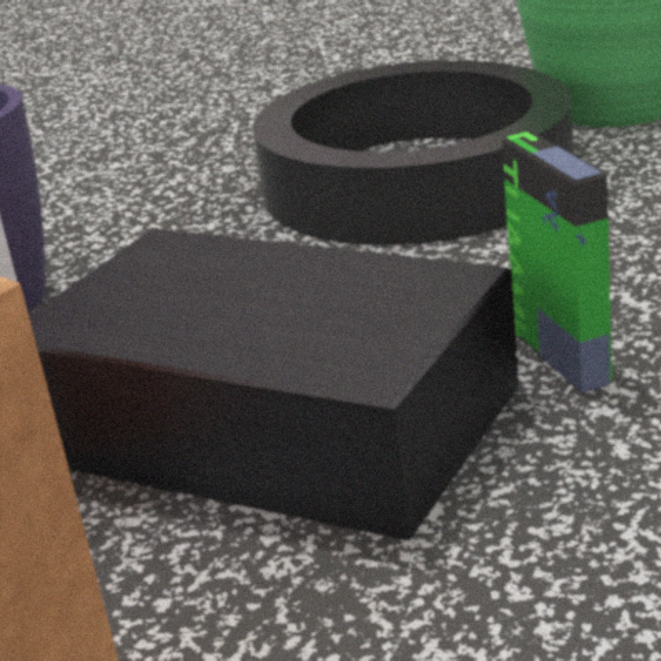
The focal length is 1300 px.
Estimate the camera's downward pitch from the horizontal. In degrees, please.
28
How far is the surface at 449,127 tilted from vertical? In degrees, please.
0
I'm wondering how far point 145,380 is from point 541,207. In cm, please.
9.4
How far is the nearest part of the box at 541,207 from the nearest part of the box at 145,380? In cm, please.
1.1
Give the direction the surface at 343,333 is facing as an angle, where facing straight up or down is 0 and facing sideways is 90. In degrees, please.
0
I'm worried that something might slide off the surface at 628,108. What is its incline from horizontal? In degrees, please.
72
